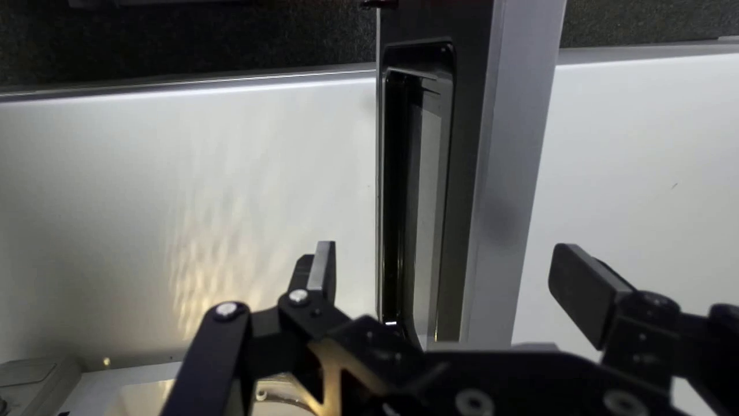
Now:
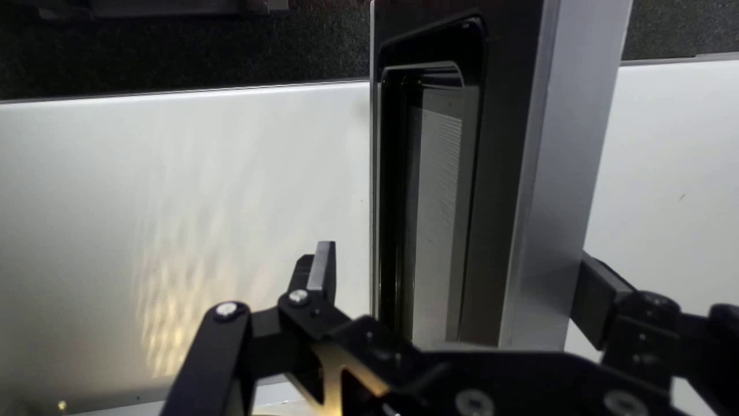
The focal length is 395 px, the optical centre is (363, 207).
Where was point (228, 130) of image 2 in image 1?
[248, 121]
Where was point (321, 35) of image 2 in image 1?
[336, 20]
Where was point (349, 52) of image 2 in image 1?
[363, 37]
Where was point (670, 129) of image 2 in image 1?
[664, 120]
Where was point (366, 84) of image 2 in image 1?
[373, 81]
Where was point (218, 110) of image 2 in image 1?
[240, 103]
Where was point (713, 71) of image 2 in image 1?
[708, 64]
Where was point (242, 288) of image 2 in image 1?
[260, 264]
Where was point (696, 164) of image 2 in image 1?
[689, 154]
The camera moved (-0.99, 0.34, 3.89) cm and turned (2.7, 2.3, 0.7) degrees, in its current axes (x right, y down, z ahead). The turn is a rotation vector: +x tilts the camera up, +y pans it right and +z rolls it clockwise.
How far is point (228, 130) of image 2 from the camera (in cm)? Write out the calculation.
Match in image 1: (248, 121)
Lens distortion: small
Corrected for the turn = (248, 121) rotated by (-2.7, -2.3, -0.7) degrees = (231, 141)
Parallax in y = 141 − 130 = 11 px
Pixels from centre = 141 − 207 = -66 px
Depth = (focal length × move down − pixels from centre × move ahead) ÷ parallax = (395 × 0.34 − (-66) × 3.89) ÷ 11 = (134.3 − (-256.74)) ÷ 11 = 391.04 ÷ 11 = 35.5 cm
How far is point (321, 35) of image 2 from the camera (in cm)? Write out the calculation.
Match in image 1: (336, 20)
Lens distortion: small
Corrected for the turn = (336, 20) rotated by (-2.7, -2.3, -0.7) degrees = (319, 42)
Parallax in y = 42 − 35 = 7 px, too small to triangulate
Estimated depth ≈ 120.0 cm
